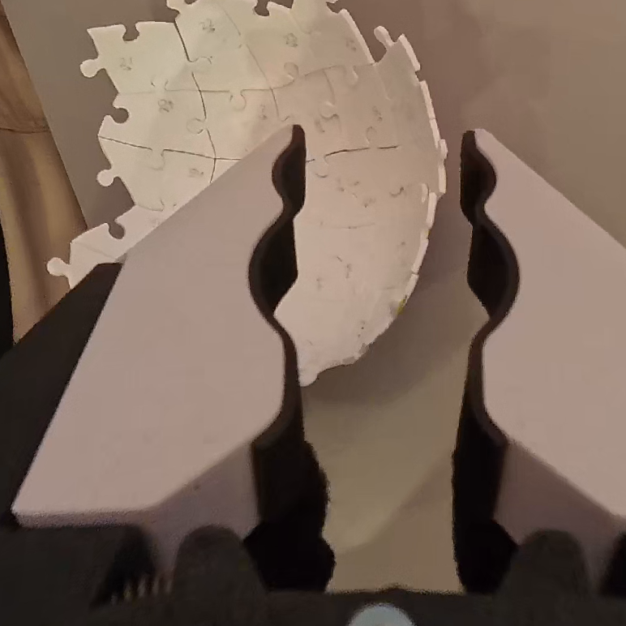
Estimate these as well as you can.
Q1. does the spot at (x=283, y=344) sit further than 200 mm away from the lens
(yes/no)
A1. no

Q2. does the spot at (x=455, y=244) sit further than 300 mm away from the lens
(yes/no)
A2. no

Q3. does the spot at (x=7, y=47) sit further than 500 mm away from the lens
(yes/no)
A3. no

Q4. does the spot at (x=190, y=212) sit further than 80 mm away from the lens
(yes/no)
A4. yes

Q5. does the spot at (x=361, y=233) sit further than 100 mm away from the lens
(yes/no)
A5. yes

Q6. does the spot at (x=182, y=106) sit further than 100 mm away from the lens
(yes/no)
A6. yes

